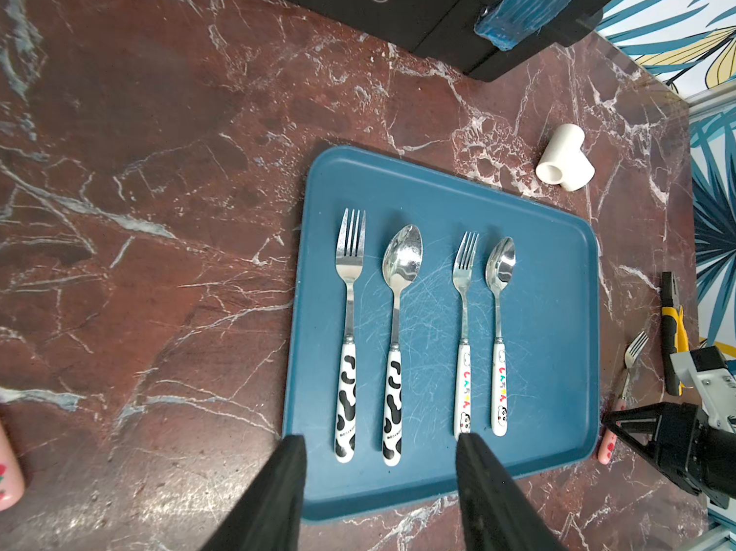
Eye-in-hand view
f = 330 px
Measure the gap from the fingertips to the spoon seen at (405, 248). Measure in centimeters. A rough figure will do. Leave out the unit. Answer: 19
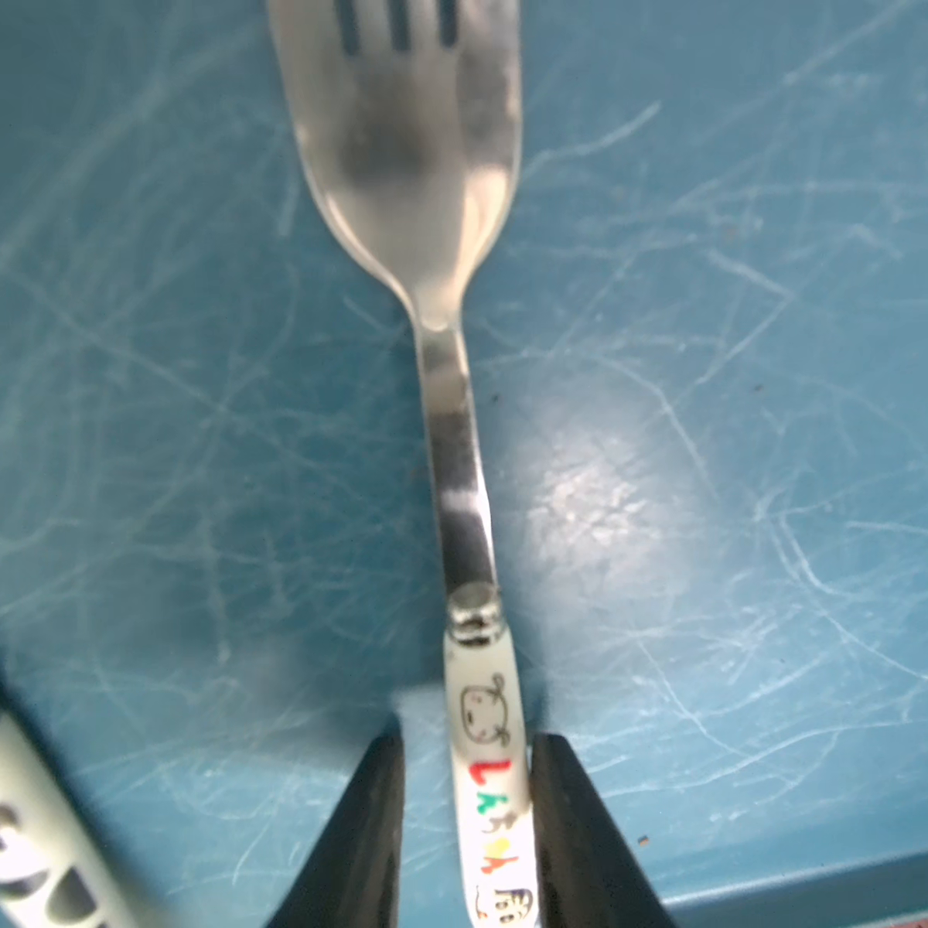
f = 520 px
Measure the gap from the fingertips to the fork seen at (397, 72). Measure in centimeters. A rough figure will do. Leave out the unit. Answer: 10
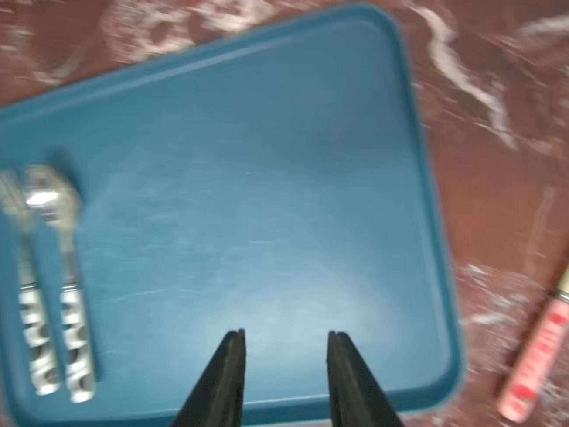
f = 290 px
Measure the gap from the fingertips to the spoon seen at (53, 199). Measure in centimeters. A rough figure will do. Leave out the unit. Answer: 24
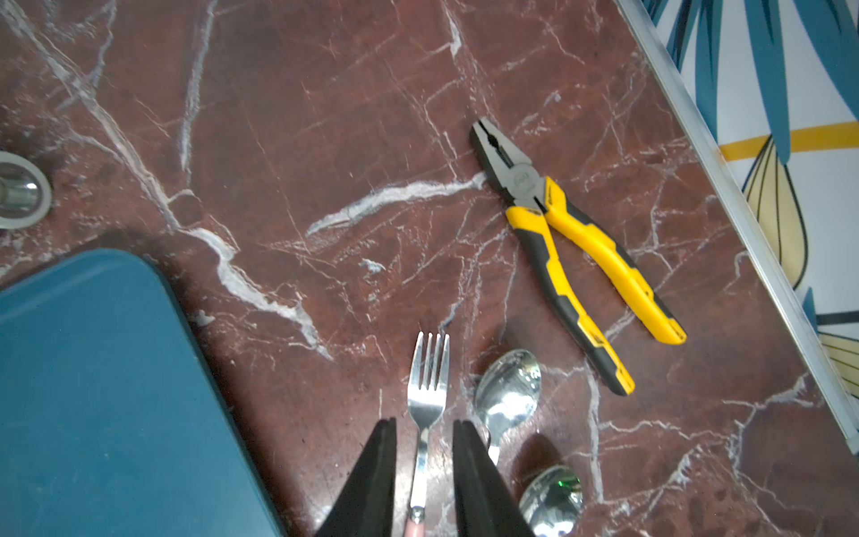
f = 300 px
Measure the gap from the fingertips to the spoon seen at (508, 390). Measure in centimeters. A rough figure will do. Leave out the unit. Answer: 9
